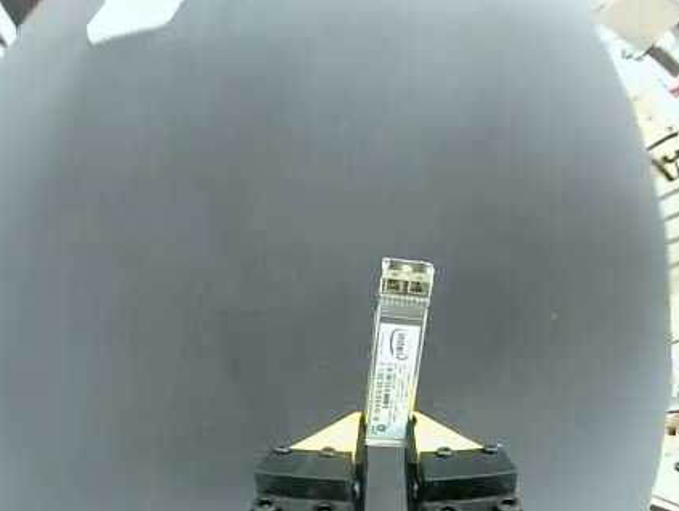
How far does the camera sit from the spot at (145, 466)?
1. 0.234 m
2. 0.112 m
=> 2
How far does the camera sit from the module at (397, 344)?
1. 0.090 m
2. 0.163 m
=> 1
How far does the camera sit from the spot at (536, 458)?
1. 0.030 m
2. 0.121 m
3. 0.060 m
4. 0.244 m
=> 2
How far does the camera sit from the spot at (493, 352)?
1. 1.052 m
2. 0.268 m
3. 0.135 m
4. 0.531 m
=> 3
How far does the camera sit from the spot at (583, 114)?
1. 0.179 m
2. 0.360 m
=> 1
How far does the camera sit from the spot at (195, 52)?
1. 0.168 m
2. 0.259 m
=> 1
